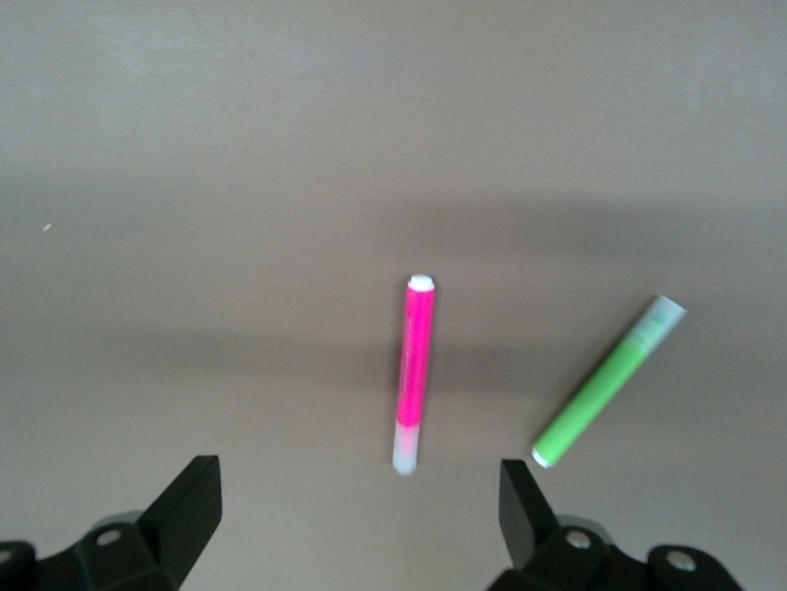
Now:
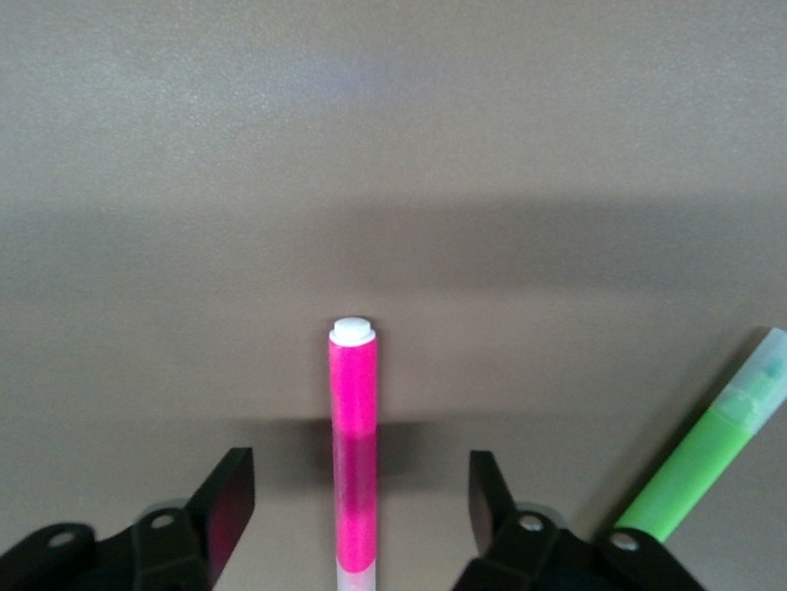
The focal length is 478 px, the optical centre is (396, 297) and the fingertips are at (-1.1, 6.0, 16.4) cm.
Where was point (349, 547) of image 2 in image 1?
[406, 412]
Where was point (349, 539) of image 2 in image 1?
[407, 408]
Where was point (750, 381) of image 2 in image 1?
[647, 325]
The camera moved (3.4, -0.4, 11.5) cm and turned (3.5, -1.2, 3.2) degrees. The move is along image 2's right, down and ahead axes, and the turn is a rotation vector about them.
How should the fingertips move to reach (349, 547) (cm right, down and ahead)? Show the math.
Match in image 1: (406, 412)
Lens distortion: small
Without the rotation = (406, 412) rotated by (-3.5, 1.2, -3.2) degrees = (424, 442)
Parallax in y = 442 − 547 = -105 px
Pixels from centre = 442 − 297 = 145 px
Depth = (focal length × move down − pixels from centre × move ahead) ÷ parallax = (478 × (-0.4) − 145 × 11.5) ÷ (-105) = (-191.2 − 1667.5) ÷ (-105) = -1858.7 ÷ (-105) = 17.7 cm
Right of the camera = (x − centre x) × depth ÷ focal length = (349 − 396) × 17.7 ÷ 478 = -1.7 cm
Down from the camera = (y − centre y) × depth ÷ focal length = (547 − 297) × 17.7 ÷ 478 = 9.3 cm
Offset = (right, down, depth) − fingertips = (-1.7, 9.3, 17.7) − (-1.1, 6.0, 16.4) = (-0.6, 3.3, 1.3) cm
Would closing now pinch that exact spot? no
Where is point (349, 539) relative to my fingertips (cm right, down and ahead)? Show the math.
Match in image 1: (407, 408)
Lens distortion: small
Without the rotation = (407, 408) rotated by (-3.5, 1.2, -3.2) degrees = (424, 438)
Parallax in y = 438 − 539 = -101 px
Pixels from centre = 438 − 297 = 141 px
Depth = (focal length × move down − pixels from centre × move ahead) ÷ parallax = (478 × (-0.4) − 141 × 11.5) ÷ (-101) = (-191.2 − 1621.5) ÷ (-101) = -1812.7 ÷ (-101) = 17.9 cm
Right of the camera = (x − centre x) × depth ÷ focal length = (349 − 396) × 17.9 ÷ 478 = -1.8 cm
Down from the camera = (y − centre y) × depth ÷ focal length = (539 − 297) × 17.9 ÷ 478 = 9.1 cm
Offset = (right, down, depth) − fingertips = (-1.8, 9.1, 17.9) − (-1.1, 6.0, 16.4) = (-0.7, 3.1, 1.5) cm
Would closing now pinch that exact spot? no
